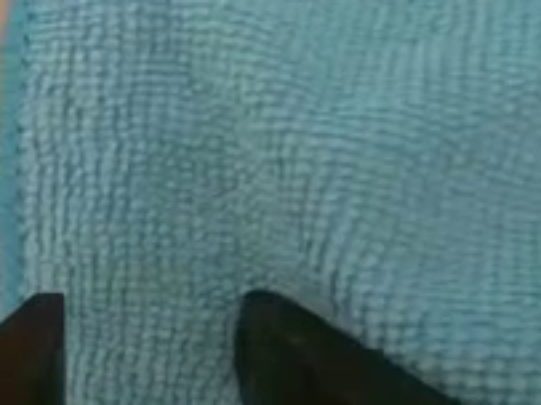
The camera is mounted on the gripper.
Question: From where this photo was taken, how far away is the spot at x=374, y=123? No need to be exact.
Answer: Approx. 4 inches

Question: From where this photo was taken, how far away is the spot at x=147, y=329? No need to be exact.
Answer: Approx. 4 inches

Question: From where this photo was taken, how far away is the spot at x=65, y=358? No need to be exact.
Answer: Approx. 4 inches

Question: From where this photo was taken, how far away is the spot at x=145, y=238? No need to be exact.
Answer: Approx. 5 inches

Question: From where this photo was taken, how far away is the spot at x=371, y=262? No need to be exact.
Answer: Approx. 4 inches

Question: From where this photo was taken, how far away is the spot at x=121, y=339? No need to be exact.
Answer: Approx. 4 inches

